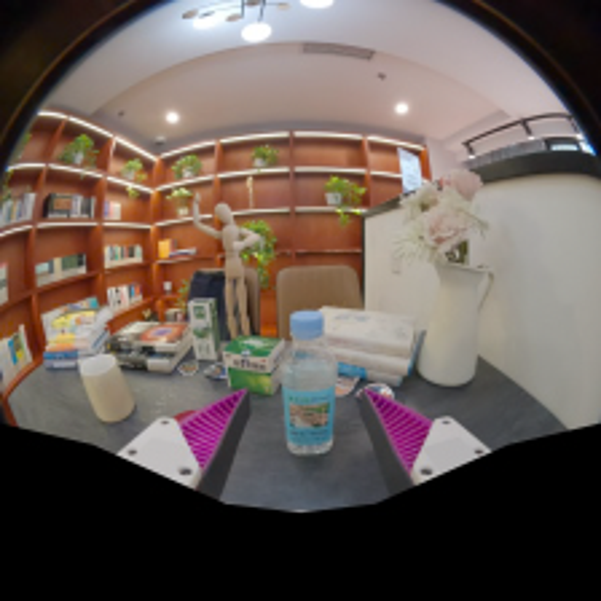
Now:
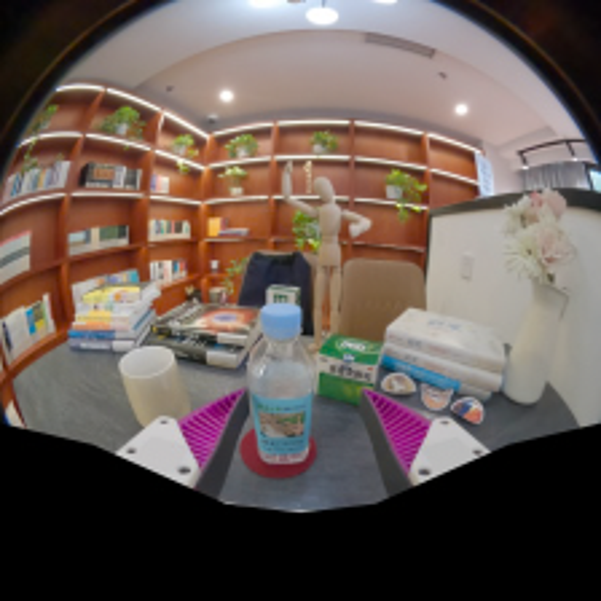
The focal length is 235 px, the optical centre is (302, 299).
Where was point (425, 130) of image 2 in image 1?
[364, 133]
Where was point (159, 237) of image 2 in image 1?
[114, 263]
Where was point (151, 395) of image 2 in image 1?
[102, 388]
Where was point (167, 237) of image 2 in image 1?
[121, 262]
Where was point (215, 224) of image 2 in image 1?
[165, 245]
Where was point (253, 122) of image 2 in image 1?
[197, 141]
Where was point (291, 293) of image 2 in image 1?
[205, 304]
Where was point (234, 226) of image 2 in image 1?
[183, 247]
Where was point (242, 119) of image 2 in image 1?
[187, 139]
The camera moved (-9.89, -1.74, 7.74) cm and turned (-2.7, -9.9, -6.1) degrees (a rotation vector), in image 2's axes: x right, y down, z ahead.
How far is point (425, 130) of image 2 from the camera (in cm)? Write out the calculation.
Match in image 1: (364, 133)
Lens distortion: too large to triangulate
Depth by eye ≈ 193.2 cm
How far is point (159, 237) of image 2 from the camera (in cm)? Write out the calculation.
Match in image 1: (114, 263)
Lens distortion: too large to triangulate
Depth by eye ≈ 208.2 cm
